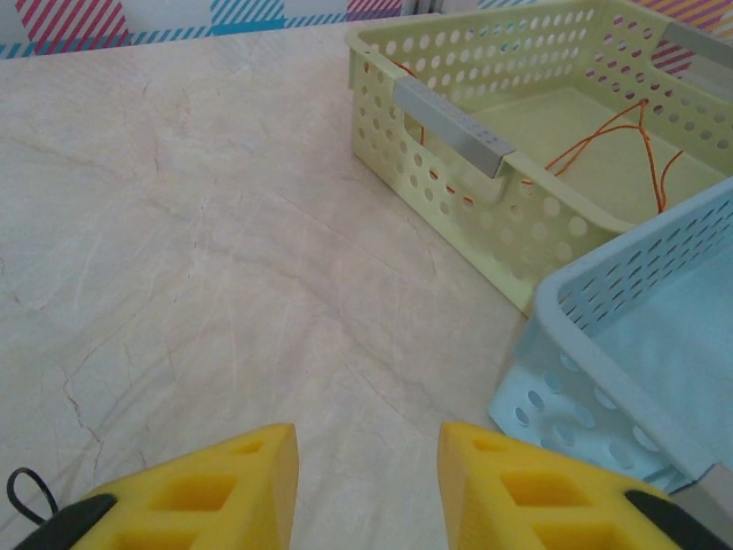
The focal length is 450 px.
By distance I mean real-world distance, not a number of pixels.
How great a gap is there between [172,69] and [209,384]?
1.018 ft

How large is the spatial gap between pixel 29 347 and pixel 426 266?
203 millimetres

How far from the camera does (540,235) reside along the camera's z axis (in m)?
0.21

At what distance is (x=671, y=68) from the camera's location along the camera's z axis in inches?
14.78

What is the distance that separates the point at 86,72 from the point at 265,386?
12.96 inches

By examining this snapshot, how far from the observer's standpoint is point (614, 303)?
21.4cm

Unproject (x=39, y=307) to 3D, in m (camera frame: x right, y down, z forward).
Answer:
(-0.156, 0.015, 0.217)

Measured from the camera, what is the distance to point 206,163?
30.6 centimetres

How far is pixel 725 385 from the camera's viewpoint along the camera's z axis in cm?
22.7

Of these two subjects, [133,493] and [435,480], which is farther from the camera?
[435,480]

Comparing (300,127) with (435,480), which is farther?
(300,127)

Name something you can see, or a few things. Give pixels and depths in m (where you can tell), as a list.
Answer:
- blue basket (596, 332)
- thin orange wire (620, 126)
- yellow-green basket (447, 115): 0.217 m

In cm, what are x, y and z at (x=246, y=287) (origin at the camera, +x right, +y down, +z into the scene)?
(-6.1, 0.6, 24.0)

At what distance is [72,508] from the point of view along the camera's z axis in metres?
0.06

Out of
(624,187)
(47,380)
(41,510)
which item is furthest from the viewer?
(624,187)

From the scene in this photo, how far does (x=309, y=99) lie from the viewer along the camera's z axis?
1.248 ft

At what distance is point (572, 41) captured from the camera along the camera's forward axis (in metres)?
0.40

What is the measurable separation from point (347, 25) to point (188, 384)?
0.45 metres
